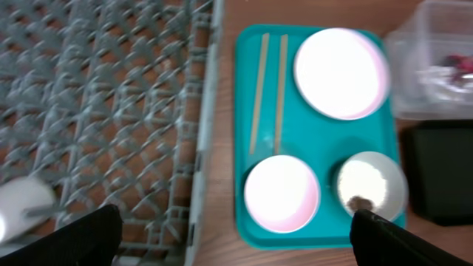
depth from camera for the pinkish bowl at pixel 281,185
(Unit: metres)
0.419 metres.
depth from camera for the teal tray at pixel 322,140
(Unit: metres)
0.449 metres.
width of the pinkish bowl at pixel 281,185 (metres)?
0.122 metres.
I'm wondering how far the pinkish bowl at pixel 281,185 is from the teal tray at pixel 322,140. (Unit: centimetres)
11.7 centimetres.
